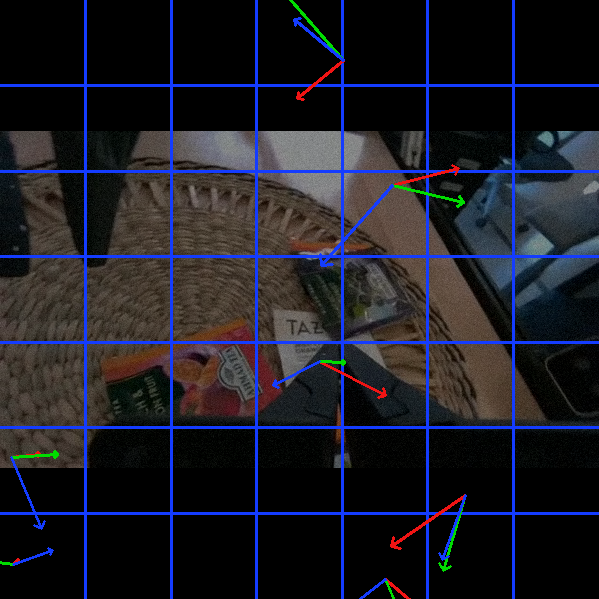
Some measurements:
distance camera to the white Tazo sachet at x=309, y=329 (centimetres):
19
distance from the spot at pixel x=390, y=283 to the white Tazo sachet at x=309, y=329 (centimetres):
8
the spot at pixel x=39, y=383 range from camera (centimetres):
14
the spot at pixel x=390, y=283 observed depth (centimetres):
23
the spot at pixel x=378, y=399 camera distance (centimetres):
6
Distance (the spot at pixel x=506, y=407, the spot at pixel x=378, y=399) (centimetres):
19
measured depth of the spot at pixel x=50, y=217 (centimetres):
20
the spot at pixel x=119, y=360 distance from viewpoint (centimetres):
15
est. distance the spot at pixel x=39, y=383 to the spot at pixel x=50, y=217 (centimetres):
12
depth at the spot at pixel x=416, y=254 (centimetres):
29
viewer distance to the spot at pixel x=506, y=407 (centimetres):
20
